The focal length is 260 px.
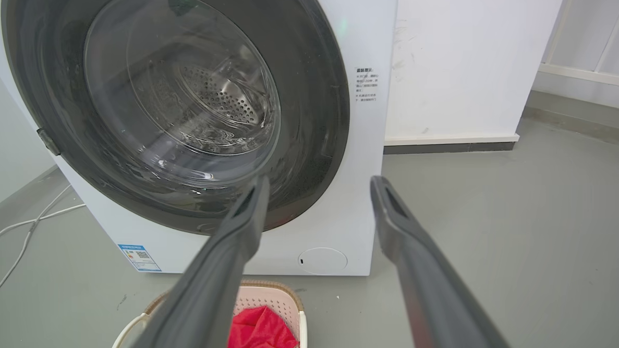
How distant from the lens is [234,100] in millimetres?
432

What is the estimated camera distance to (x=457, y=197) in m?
0.85

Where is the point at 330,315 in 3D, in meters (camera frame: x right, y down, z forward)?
(0.048, 0.324, 0.588)

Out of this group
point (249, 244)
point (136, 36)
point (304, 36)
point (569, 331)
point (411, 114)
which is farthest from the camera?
point (411, 114)

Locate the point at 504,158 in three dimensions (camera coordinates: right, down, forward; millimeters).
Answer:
(783, -62, 999)

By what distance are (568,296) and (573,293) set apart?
1.9cm

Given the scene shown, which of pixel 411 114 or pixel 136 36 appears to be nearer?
pixel 136 36

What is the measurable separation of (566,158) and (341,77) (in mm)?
1188

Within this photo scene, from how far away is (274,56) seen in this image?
0.31m

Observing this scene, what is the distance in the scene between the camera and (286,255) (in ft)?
1.96

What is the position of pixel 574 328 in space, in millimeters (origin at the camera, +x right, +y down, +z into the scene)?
(573, 336, 511)

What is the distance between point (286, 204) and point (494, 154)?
3.269 ft

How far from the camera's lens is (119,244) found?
61.6 cm

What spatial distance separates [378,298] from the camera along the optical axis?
610 millimetres

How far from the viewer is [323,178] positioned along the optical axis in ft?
1.29

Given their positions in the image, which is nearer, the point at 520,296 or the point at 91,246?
the point at 520,296

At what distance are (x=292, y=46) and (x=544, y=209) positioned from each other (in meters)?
0.94

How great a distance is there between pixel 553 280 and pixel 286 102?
2.527 ft

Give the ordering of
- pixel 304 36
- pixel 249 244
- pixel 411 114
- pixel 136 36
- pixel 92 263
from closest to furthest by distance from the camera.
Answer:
1. pixel 249 244
2. pixel 304 36
3. pixel 136 36
4. pixel 92 263
5. pixel 411 114

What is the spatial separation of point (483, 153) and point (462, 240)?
1.659ft

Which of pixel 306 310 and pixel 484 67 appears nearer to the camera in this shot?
pixel 306 310

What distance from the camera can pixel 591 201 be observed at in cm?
77.6

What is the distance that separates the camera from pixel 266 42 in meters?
0.30
